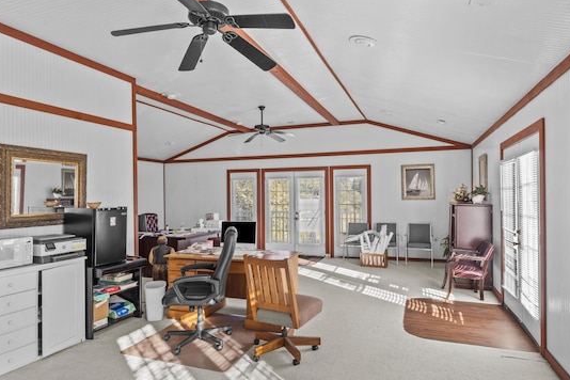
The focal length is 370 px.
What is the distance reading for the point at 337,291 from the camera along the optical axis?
18.4ft

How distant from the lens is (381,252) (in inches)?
294

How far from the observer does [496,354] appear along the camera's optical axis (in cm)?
341

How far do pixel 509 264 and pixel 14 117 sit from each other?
578 centimetres

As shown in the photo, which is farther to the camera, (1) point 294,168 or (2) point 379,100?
(1) point 294,168

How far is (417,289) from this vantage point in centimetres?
568

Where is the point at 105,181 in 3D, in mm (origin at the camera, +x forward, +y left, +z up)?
(4678, 2257, 99)

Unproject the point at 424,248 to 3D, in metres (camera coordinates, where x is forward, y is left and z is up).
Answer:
(7.48, -2.79, -1.17)

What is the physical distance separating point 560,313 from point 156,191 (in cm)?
906

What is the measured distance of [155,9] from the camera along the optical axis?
3.41 meters

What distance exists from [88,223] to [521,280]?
15.6 ft

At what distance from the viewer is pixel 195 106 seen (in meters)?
7.04

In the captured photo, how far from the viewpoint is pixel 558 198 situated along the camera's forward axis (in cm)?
305

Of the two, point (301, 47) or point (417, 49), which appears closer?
point (417, 49)

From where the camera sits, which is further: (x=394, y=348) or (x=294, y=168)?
(x=294, y=168)

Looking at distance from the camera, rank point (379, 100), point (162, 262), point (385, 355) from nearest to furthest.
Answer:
point (385, 355) < point (162, 262) < point (379, 100)

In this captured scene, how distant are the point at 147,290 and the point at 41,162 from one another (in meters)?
1.81

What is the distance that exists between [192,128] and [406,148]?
4.81m

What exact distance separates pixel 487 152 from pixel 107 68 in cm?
574

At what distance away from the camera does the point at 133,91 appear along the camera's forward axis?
518 centimetres

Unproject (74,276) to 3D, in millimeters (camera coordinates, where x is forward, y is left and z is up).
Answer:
(3683, 2096, -866)

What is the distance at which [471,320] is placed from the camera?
4.31 metres

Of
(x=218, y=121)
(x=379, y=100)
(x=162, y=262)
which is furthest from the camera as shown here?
(x=218, y=121)
